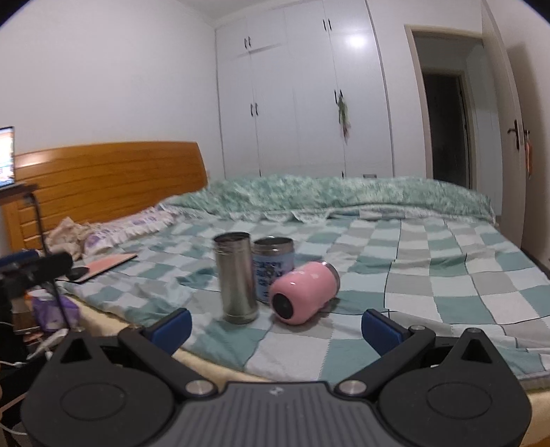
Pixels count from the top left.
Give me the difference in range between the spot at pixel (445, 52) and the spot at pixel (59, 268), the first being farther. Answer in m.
2.20m
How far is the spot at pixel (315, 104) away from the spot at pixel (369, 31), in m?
0.94m
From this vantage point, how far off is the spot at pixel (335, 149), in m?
2.26m
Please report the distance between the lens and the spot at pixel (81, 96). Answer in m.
1.24m
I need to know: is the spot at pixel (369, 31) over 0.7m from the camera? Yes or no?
Yes
